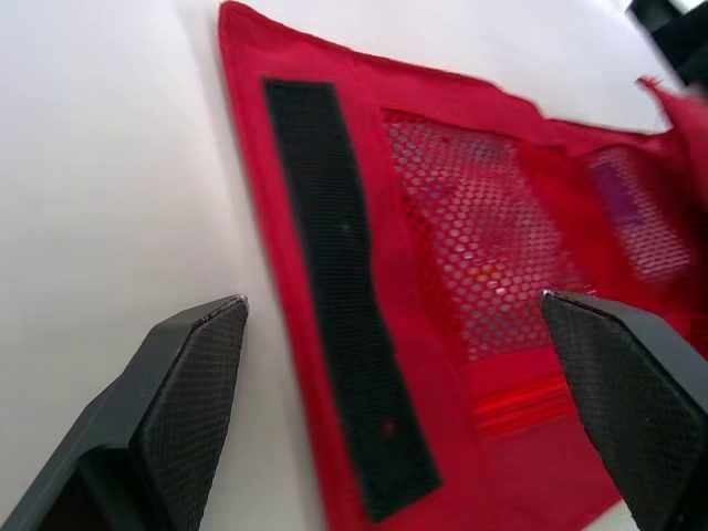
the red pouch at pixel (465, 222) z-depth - 14.7 centimetres
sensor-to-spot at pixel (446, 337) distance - 12.3 centimetres
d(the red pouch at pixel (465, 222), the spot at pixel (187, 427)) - 10.9 centimetres
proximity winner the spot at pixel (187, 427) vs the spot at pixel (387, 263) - the spot at pixel (187, 427)
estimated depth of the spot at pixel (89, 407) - 6.2 centimetres
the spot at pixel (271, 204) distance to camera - 11.4 centimetres
